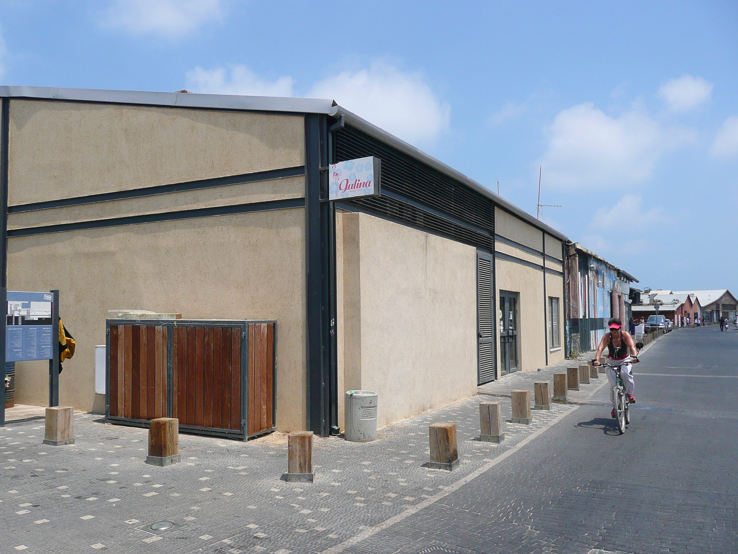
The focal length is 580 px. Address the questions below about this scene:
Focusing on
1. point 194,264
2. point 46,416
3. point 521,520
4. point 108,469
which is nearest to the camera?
point 521,520

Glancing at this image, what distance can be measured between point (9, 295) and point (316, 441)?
5776 millimetres

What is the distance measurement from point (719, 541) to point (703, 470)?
8.41 feet

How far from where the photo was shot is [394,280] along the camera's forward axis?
1097cm

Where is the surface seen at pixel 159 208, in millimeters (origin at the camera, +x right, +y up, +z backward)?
(-4014, 1304, -11073)

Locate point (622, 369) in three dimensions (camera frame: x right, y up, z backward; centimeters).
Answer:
(437, -159, -1023)

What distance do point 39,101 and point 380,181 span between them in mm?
8220

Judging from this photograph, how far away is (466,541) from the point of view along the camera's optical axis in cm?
507

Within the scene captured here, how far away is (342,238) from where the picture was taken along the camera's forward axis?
9874mm

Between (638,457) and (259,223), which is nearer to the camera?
(638,457)

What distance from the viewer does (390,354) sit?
10729 millimetres

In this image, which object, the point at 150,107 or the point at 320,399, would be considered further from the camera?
the point at 150,107

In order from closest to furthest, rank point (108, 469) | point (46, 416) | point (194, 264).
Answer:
1. point (108, 469)
2. point (46, 416)
3. point (194, 264)

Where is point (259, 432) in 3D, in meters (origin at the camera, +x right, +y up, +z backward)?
(-1.73, -2.45, -9.16)

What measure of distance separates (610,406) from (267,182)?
8724 mm

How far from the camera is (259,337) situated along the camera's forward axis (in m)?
9.25

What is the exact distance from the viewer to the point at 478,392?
15.2 m

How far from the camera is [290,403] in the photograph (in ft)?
31.5

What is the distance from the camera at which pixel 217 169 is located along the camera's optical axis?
10434mm

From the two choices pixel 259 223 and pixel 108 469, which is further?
pixel 259 223

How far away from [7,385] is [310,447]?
27.7 feet

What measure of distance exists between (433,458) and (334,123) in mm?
5474

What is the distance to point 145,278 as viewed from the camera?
1120 cm
